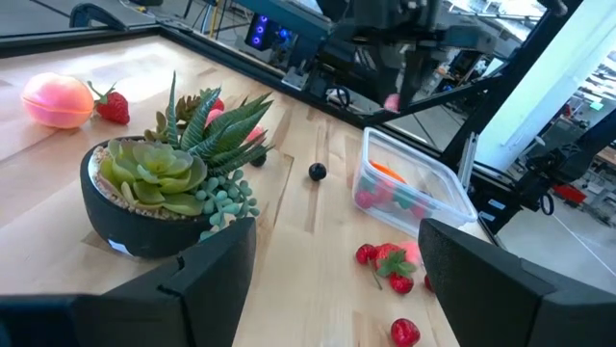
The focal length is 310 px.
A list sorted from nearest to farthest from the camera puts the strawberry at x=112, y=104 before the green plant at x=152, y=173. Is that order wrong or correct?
wrong
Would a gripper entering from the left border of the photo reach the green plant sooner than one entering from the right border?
yes
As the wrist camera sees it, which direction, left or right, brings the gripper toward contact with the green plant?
left
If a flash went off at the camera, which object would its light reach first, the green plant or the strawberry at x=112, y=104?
the green plant
